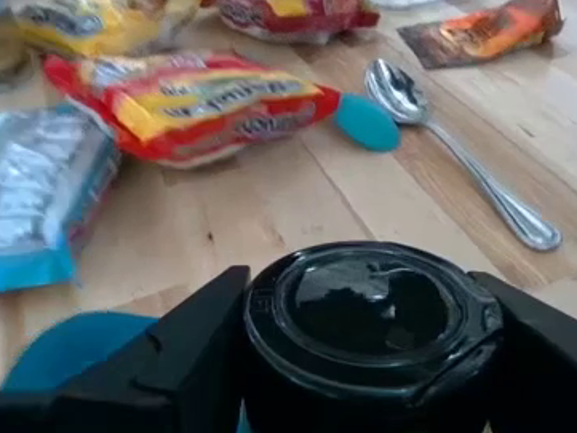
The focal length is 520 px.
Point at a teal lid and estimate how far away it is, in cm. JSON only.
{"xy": [370, 122], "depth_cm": 33.2}
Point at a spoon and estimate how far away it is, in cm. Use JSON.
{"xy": [456, 154], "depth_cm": 32.1}
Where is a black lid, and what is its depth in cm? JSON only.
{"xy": [370, 312], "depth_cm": 8.6}
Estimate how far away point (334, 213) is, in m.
0.284
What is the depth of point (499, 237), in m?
0.270
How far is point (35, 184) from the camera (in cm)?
24.3
